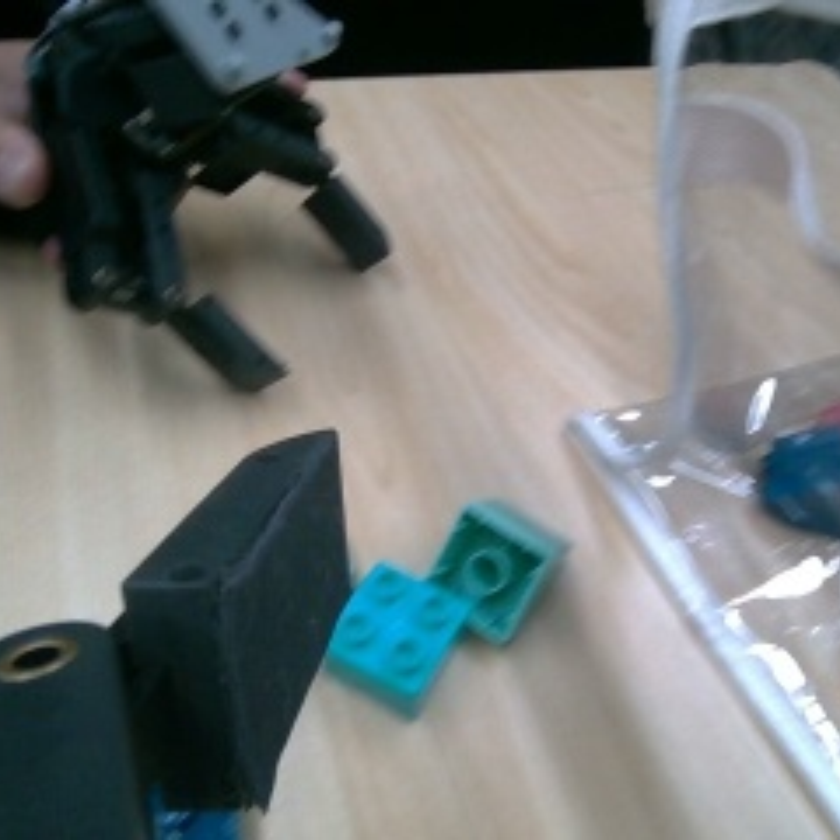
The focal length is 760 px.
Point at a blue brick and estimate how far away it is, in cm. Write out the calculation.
Location: (400, 621)
Edges: (366, 689), (425, 581)
Size in the image = √((425 − 366)² + (689 − 581)²) = 123 px
Physical size ≈ 3.3 cm
Depth = focal length × physical size / size in the image = 760 × 3.3 / 123 = 20.4 cm
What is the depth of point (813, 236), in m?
0.182
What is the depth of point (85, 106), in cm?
24.5
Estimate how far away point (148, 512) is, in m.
0.250
